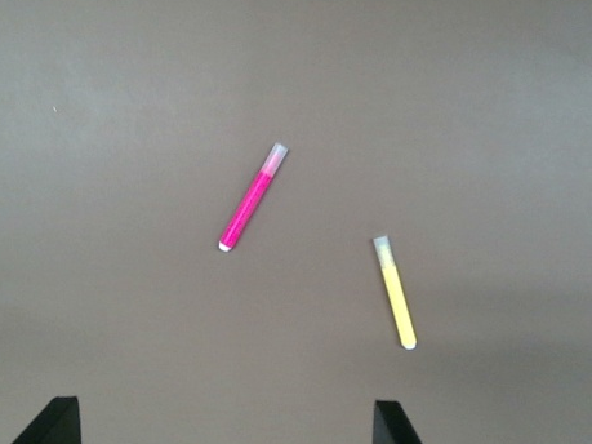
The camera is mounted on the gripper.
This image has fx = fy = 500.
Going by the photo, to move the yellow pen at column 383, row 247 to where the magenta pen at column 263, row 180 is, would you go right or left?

left

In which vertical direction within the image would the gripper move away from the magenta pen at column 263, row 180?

down

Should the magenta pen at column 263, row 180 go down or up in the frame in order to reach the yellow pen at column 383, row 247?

down

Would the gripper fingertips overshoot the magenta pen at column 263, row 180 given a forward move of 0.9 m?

yes

